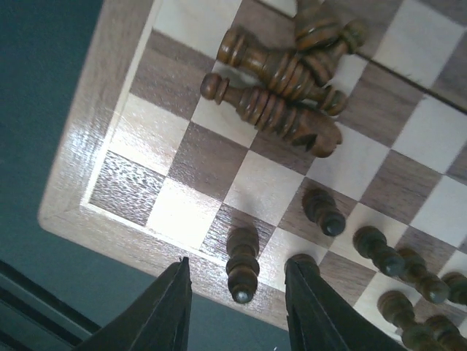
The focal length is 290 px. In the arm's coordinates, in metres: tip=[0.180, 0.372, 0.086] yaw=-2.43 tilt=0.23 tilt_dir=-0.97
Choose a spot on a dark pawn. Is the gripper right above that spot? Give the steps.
Dark pawn: at (242, 268)
Where the gripper would land: (235, 219)
Offset right in the image ≈ 0.001 m
Offset up in the image ≈ -0.009 m
Image right, in the arm's axes = (cos(yaw), sin(yaw)) = (cos(-2.43), sin(-2.43)) = (-0.757, -0.653)
Image up, in the arm's axes = (-sin(yaw), cos(yaw)) = (0.653, -0.757)
Move = offset right × image right + offset up × image up = 0.001 × (-0.757, -0.653) + (-0.009) × (0.653, -0.757) = (-0.007, 0.006) m
Goal = tip + move = (0.180, 0.372) + (-0.007, 0.006) = (0.173, 0.378) m
Distance to move = √((-0.007)² + 0.006²) = 0.009 m
Lined up (within 0.02 m)? 0.009 < 0.02, so yes
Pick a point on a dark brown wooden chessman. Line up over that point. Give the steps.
Dark brown wooden chessman: at (302, 126)
Where the gripper would land: (235, 219)
Offset right in the image ≈ 0.028 m
Offset up in the image ≈ 0.047 m
Image right, in the arm's axes = (cos(yaw), sin(yaw)) = (cos(-2.43), sin(-2.43)) = (-0.757, -0.653)
Image up, in the arm's axes = (-sin(yaw), cos(yaw)) = (0.653, -0.757)
Move = offset right × image right + offset up × image up = 0.028 × (-0.757, -0.653) + 0.047 × (0.653, -0.757) = (0.009, -0.054) m
Goal = tip + move = (0.180, 0.372) + (0.009, -0.054) = (0.189, 0.318) m
Distance to move = √(0.009² + (-0.054)²) = 0.055 m
Lined up before moving (within 0.02 m)? 0.055 ≥ 0.02, so no
